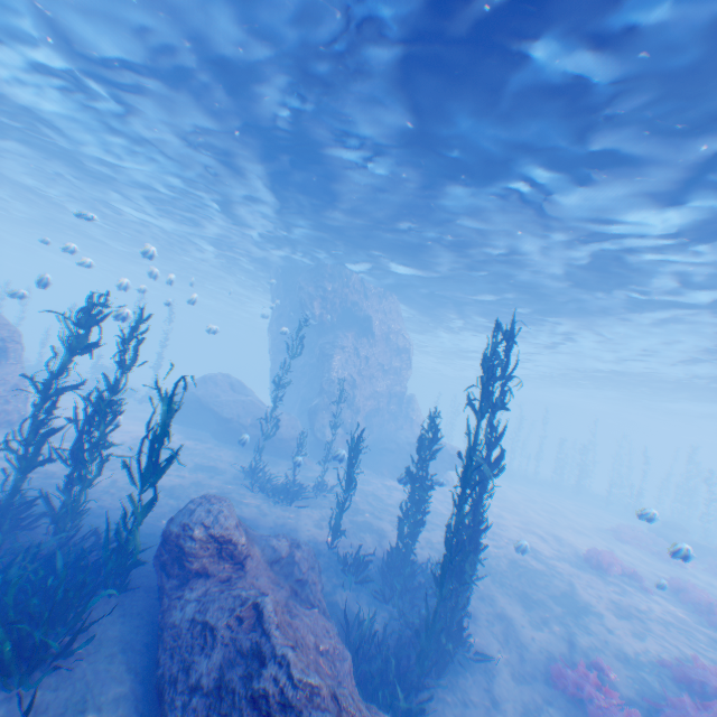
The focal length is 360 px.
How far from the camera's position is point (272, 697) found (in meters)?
4.89

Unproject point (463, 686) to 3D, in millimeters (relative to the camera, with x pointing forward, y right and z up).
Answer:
(8758, 2559, -8005)

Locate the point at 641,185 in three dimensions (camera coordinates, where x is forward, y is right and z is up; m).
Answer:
(10.28, 8.11, 4.96)

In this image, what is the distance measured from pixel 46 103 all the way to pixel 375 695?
22071 mm

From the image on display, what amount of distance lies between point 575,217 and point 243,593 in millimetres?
14610

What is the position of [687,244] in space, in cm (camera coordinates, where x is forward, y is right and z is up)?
(1238, 1136, 393)

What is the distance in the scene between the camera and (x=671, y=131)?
8.41 metres

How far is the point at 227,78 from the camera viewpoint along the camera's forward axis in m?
10.3

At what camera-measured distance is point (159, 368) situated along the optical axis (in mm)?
31156

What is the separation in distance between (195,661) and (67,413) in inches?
727

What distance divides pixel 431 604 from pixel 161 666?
763cm

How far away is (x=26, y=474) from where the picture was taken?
7797 mm

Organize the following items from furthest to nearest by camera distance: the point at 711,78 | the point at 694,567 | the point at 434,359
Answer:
the point at 434,359, the point at 694,567, the point at 711,78

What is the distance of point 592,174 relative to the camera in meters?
10.3

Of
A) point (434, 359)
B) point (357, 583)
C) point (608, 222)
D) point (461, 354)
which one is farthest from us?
point (434, 359)

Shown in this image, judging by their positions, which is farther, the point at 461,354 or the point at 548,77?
the point at 461,354

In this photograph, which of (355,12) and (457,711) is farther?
(457,711)

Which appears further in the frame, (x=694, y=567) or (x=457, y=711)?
(x=694, y=567)

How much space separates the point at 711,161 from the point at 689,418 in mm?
55629

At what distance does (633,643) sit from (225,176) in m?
22.5

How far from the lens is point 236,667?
5359mm

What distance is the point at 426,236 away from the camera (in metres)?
16.7

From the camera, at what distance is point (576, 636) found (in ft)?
35.6
